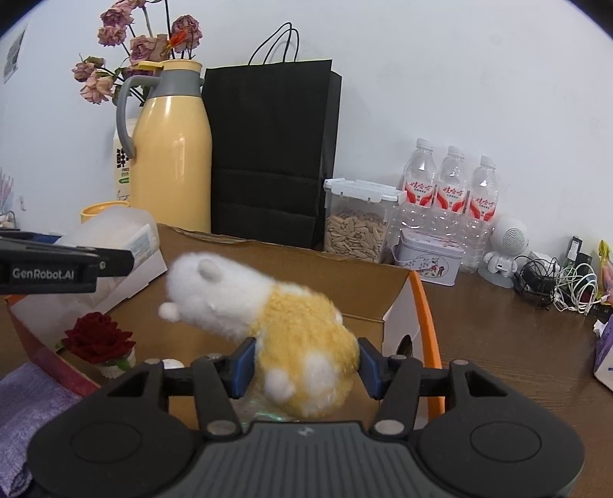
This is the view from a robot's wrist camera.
Q: The spot at x=183, y=98 vs the spot at x=526, y=145: is the first one nearer the camera?
A: Yes
Q: At what distance from the camera does the spot at x=522, y=100 appear? A rough figure will do. Tell me briefly.
A: Depth: 36 centimeters.
Q: What's the camera depth reading for the spot at x=316, y=374? A rough figure will do. Tell me briefly.
A: Roughly 11 centimeters from the viewpoint.
Q: What is the depth value of the spot at x=309, y=279? A rough figure will do. Answer in a sentence.
A: It's 31 centimeters away.
Q: Distance of the spot at x=325, y=265 from the lens? A rough figure will do. Answer in a sentence.
A: I'd estimate 30 centimeters.
Q: I want to know how far the spot at x=401, y=79 is from the camera. A rough figure will do. Tell me briefly.
A: 42 centimeters from the camera.
